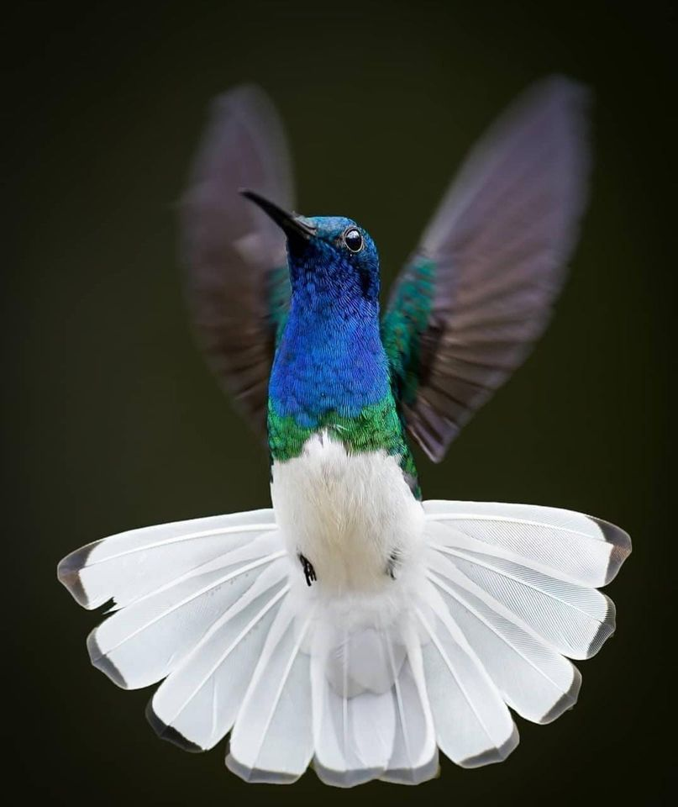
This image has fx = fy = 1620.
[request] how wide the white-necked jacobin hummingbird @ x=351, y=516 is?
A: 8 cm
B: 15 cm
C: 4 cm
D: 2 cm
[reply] A
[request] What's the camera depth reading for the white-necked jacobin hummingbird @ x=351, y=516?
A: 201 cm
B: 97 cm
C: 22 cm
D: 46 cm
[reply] C
